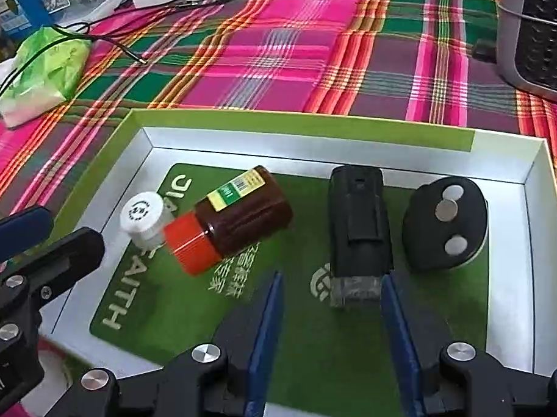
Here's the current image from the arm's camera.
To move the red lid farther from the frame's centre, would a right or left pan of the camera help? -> Right.
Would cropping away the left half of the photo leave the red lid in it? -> No.
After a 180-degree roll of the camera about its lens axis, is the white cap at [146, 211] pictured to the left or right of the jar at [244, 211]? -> Right.
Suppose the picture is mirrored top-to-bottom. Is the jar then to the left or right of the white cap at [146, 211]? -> Right.
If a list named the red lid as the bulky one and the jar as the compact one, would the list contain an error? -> Yes.
